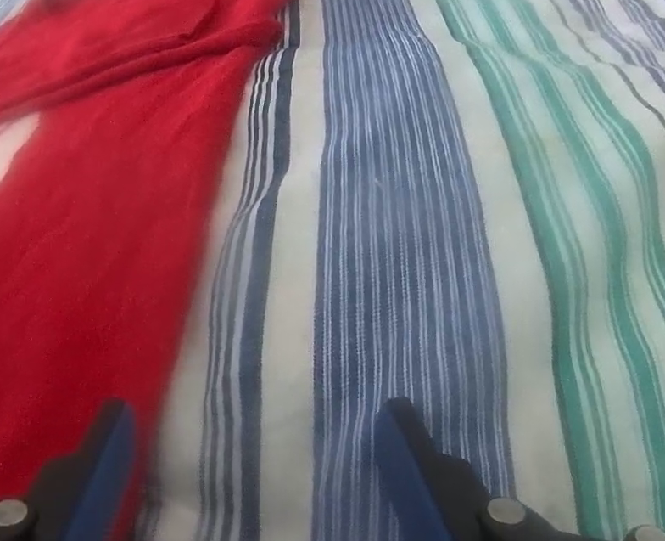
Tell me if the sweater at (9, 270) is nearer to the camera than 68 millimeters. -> No.
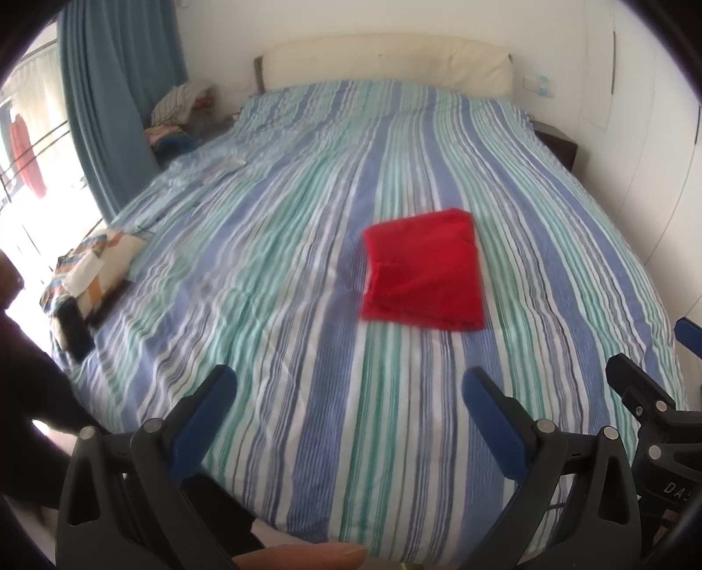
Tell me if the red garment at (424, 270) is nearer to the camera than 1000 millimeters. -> Yes.
